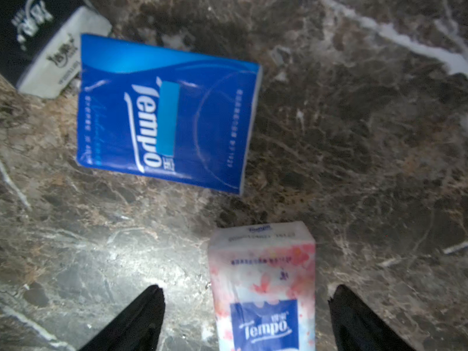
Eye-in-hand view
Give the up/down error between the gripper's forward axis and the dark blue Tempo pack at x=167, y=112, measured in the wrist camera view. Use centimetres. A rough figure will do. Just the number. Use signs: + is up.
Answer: 7
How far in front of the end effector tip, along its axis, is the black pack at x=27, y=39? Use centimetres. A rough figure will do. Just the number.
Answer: 4
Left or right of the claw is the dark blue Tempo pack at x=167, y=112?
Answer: left
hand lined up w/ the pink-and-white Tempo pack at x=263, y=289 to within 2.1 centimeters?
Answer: yes
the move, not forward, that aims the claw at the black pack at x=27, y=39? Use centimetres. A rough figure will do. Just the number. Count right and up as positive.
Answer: (-9, 10)
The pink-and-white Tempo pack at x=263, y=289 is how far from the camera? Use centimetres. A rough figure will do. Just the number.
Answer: 10
